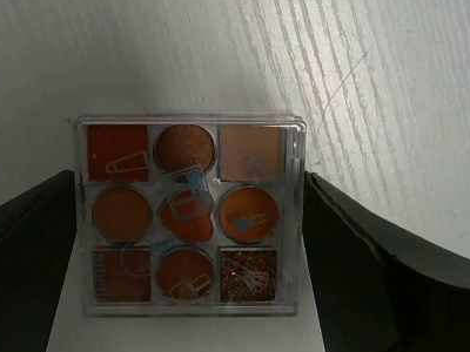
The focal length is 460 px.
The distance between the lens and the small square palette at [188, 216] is 140 millimeters.
